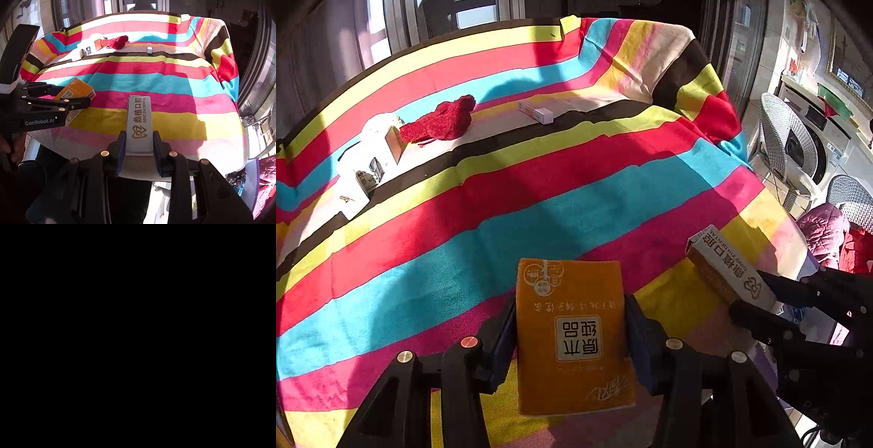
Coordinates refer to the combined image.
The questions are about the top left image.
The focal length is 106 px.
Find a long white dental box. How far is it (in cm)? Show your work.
Location: (139, 124)
Edge pixels: (126, 125), (152, 125)
Apparent size = 152 - 126 = 26 px
Actual size ≈ 2.9 cm
Depth = focal length · actual size / apparent size = 106 · 2.9 / 26 = 11.8 cm
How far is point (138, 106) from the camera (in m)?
0.138
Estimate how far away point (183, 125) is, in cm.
14.0
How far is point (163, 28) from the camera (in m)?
0.416
